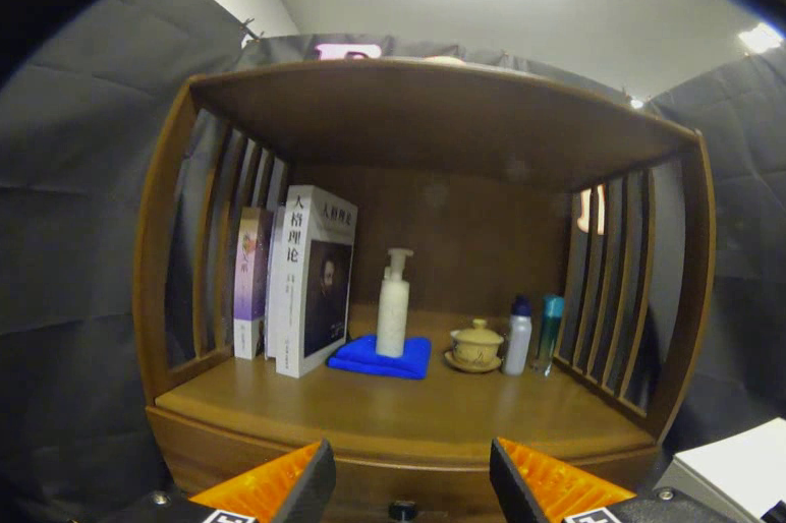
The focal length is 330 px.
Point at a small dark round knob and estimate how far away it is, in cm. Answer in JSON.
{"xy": [403, 513], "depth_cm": 23.8}
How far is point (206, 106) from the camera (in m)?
0.256
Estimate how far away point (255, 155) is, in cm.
40.5
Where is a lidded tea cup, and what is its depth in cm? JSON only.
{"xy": [475, 345], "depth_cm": 46.6}
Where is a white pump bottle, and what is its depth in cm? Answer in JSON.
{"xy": [393, 304], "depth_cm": 48.3}
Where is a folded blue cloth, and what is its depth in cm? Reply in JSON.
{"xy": [377, 364], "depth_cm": 44.5}
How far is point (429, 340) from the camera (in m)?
0.582
